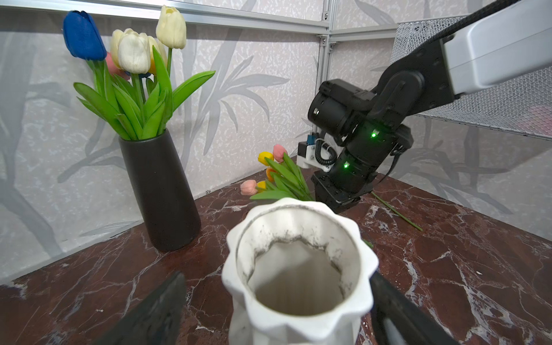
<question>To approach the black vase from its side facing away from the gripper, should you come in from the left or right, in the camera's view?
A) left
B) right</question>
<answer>A</answer>
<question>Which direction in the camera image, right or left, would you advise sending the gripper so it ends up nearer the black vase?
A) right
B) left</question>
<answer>B</answer>
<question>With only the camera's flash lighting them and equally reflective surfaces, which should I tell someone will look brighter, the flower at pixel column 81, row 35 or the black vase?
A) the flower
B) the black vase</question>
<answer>A</answer>
